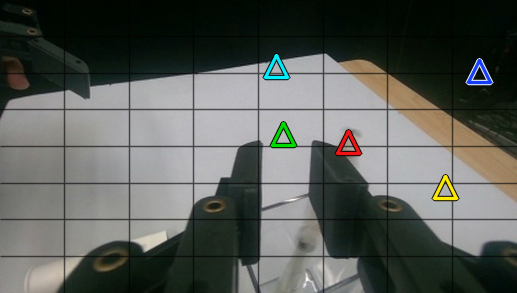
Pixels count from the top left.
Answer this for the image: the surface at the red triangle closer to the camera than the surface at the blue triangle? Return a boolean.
true
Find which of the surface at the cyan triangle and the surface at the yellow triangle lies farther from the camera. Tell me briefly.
Probably the surface at the cyan triangle.
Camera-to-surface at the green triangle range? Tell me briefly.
Somewhere near 33.2cm.
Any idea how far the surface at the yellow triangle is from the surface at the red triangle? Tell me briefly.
approx 11.2cm
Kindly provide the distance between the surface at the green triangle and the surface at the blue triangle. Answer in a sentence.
The distance is about 152.6cm.
